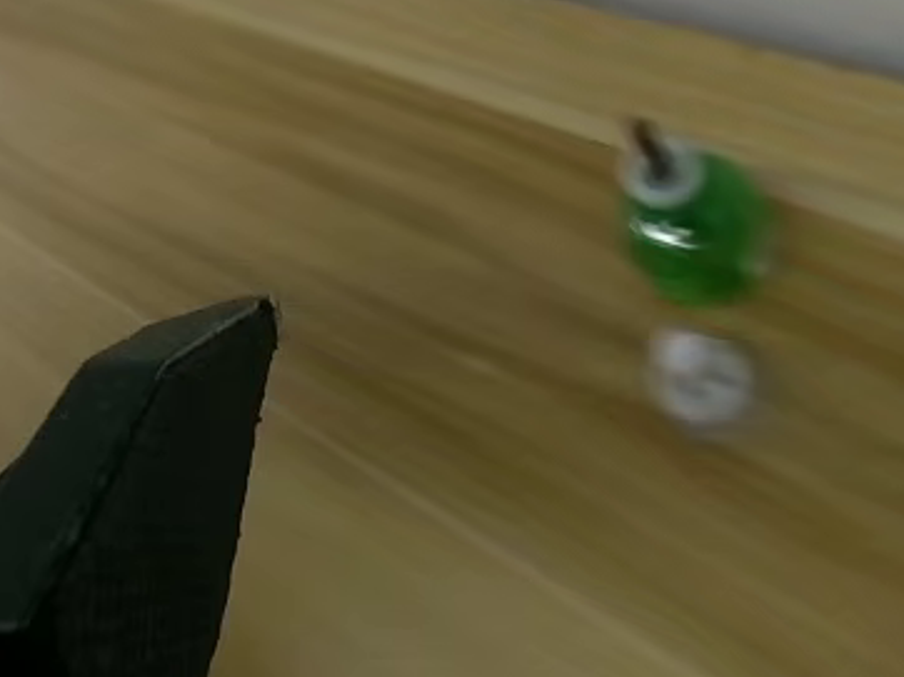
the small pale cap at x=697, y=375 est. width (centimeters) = 3.2
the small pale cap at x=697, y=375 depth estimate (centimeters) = 29.0
